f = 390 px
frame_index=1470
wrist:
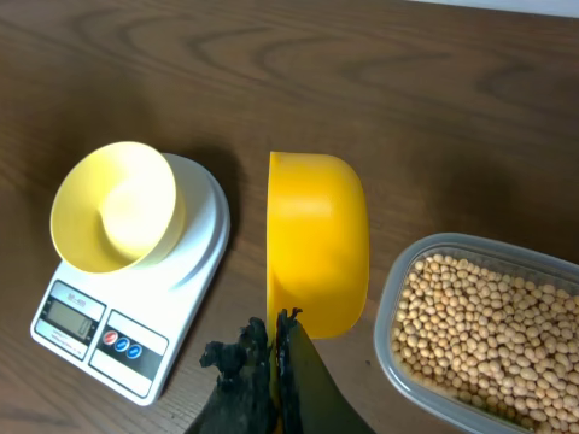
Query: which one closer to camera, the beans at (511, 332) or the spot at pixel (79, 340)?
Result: beans at (511, 332)
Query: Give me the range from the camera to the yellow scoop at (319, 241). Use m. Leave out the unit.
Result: 0.11
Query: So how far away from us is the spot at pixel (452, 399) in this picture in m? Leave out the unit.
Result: 0.26
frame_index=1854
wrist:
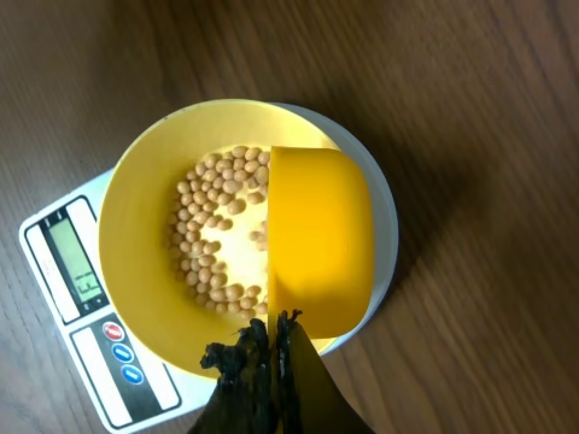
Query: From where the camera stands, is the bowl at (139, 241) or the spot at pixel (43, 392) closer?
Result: bowl at (139, 241)
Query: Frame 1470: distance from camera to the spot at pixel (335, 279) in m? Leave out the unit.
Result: 0.11
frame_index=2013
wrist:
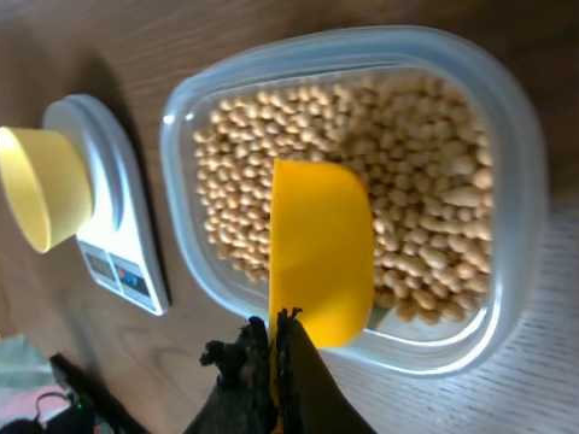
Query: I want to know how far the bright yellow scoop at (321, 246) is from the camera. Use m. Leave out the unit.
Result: 0.12
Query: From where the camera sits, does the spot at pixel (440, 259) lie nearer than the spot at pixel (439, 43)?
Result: no
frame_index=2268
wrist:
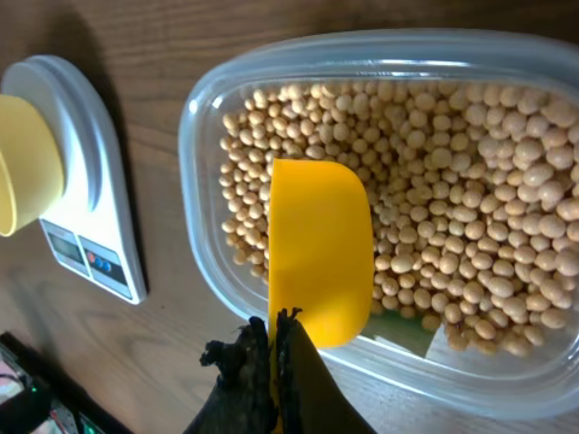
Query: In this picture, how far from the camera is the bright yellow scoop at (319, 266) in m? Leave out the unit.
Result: 0.12
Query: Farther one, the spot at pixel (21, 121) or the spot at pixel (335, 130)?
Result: spot at pixel (21, 121)
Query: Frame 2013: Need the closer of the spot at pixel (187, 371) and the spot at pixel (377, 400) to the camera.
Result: spot at pixel (377, 400)
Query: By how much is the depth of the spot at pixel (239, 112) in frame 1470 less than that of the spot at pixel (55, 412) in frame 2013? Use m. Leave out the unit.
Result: 0.21
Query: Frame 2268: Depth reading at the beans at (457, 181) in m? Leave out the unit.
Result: 0.15
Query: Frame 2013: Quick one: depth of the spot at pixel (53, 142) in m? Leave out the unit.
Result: 0.33
